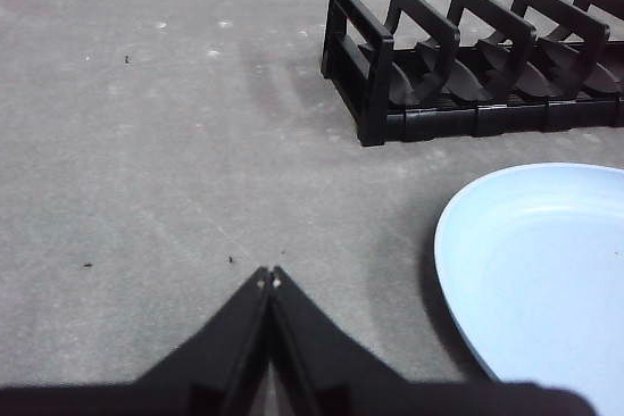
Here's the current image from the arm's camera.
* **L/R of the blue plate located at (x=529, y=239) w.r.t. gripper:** Right
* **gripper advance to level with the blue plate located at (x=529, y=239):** 5.7 in
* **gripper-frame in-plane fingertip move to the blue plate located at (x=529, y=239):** 5.7 in to the right; 2.4 in down
